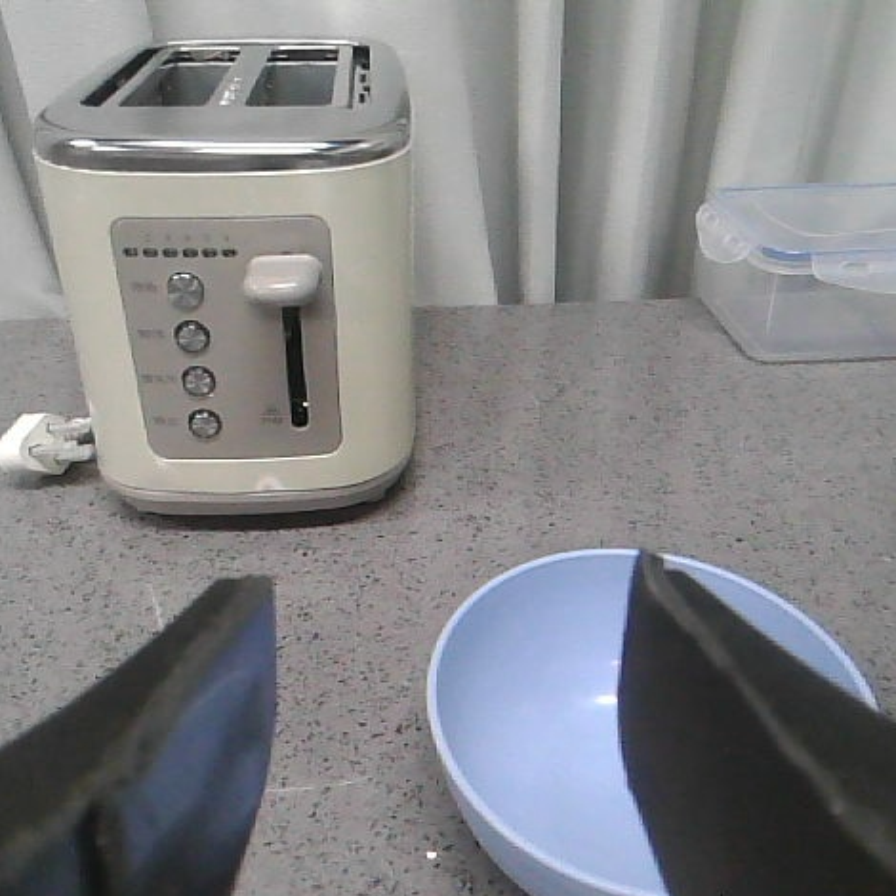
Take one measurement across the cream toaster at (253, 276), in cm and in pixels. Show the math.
Actual size ≈ 14.1 cm
Opposite edges: (62, 280), (411, 274)
Size in pixels = √((411 − 62)² + (280 − 274)²) = 349 px
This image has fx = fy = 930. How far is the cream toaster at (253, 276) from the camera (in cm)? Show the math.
Distance from the camera = focal length × actual size / size in pixels = 930 × 14.1 / 349 = 37.6 cm
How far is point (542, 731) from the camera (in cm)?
33.0
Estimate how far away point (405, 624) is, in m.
0.388
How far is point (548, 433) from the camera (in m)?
0.516
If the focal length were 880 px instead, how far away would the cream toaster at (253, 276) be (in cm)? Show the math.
Distance from the camera = focal length × actual size / size in pixels = 880 × 14.1 / 349 = 35.6 cm
